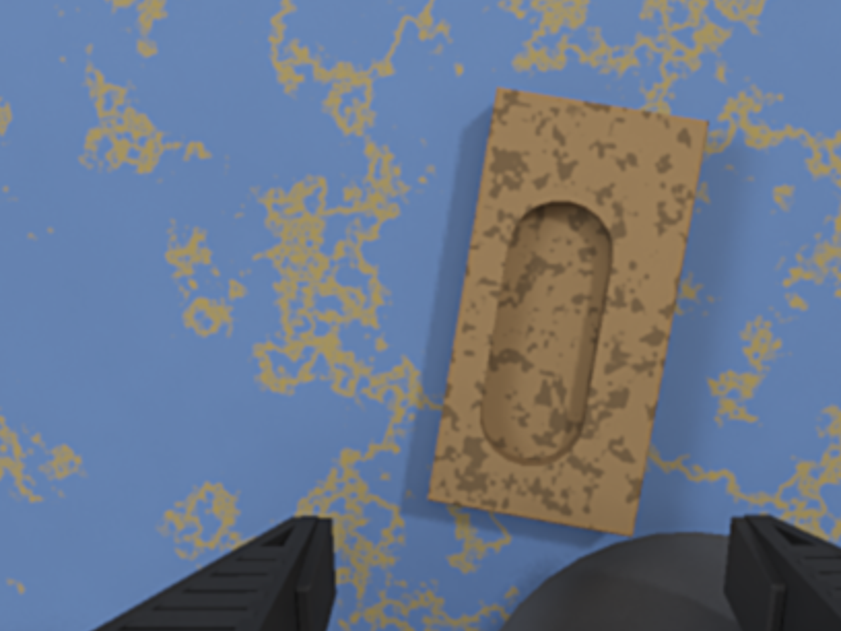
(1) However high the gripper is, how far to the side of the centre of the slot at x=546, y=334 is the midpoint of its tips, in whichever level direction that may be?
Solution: 3 cm
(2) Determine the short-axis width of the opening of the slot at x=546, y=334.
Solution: 2 cm
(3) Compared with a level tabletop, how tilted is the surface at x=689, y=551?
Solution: 90°
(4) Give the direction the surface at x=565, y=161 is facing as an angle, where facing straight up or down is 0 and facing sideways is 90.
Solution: 0°
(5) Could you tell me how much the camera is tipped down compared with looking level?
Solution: 82°
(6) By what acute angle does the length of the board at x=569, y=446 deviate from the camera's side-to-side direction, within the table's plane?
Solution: 81°
